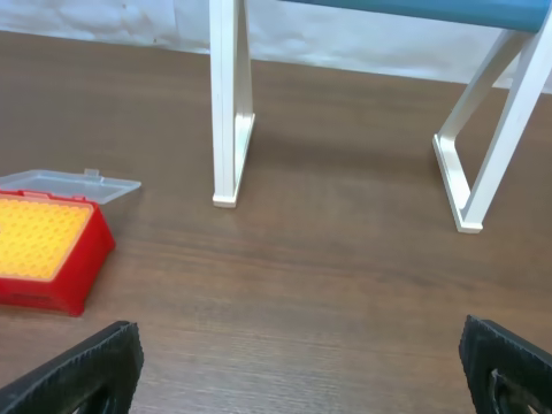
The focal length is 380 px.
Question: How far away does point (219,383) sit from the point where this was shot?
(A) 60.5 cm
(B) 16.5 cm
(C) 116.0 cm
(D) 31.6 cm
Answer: (D) 31.6 cm

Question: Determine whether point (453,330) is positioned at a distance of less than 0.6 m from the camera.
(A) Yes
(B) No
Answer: (A) Yes

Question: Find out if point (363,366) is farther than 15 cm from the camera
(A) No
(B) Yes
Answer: (B) Yes

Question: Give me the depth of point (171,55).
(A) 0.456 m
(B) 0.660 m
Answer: (B) 0.660 m

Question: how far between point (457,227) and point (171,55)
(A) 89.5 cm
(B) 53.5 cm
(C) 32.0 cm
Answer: (B) 53.5 cm

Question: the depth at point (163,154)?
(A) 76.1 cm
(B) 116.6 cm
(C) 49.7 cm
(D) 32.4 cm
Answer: (C) 49.7 cm

